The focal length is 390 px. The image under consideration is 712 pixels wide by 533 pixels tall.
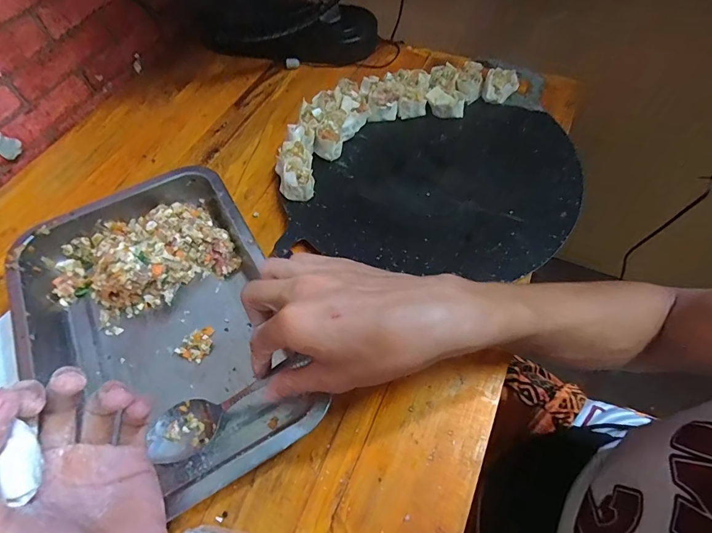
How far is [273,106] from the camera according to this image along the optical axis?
536 mm

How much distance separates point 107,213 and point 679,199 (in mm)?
994

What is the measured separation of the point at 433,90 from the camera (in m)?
0.494

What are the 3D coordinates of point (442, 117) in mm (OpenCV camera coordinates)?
(111, -191, 503)

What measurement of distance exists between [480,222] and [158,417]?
1.156ft

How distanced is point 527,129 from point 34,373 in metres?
0.547

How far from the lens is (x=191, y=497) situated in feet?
0.852

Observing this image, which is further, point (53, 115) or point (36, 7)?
point (53, 115)

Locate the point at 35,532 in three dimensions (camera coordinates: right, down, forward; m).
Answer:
(-0.141, 0.117, 0.173)

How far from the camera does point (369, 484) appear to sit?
0.967ft

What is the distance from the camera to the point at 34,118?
48.4 centimetres

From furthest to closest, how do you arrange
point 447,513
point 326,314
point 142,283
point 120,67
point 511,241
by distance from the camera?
point 120,67, point 511,241, point 142,283, point 447,513, point 326,314

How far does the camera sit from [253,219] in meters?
0.434

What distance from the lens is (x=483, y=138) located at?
479 millimetres

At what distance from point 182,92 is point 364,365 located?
1.689 ft

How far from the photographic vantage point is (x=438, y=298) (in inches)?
9.49

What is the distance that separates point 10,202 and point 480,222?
527mm

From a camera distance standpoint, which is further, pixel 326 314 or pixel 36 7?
pixel 36 7

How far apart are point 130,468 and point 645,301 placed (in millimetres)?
393

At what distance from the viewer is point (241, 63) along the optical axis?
59.4cm

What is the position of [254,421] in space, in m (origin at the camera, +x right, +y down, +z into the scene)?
(-0.083, 0.127, 0.321)

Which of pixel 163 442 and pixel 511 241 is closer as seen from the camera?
pixel 163 442

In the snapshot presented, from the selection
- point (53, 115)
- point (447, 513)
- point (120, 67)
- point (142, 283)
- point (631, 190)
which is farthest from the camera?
point (631, 190)
